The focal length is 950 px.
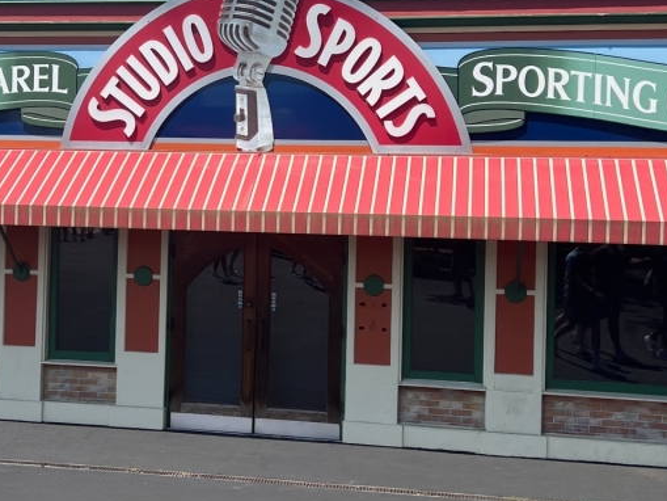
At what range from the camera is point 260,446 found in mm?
10317

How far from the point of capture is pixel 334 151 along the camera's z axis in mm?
10354

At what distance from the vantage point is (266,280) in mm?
10754

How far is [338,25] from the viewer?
10.2 m

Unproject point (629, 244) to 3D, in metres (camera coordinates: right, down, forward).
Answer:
(2.93, -0.07, 9.71)

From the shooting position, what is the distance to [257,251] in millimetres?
10738

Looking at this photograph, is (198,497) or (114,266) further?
(114,266)

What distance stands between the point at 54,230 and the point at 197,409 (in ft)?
8.65

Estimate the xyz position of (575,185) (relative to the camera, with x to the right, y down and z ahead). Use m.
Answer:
(2.43, -0.66, 9.74)

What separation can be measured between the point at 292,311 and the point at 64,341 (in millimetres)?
2668

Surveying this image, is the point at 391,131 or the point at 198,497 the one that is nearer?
the point at 198,497

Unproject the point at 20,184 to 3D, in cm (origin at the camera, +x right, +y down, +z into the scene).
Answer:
(-345, -73, 1025)

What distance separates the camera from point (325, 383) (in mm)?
10736

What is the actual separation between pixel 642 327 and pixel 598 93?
2451 millimetres

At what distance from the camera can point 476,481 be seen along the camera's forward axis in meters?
9.37

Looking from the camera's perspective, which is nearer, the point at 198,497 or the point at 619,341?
the point at 198,497

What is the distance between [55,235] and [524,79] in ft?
18.1

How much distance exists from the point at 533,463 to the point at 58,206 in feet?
18.4

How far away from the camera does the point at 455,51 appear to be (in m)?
10.3

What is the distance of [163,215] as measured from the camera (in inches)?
384

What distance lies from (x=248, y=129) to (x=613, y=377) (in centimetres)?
465
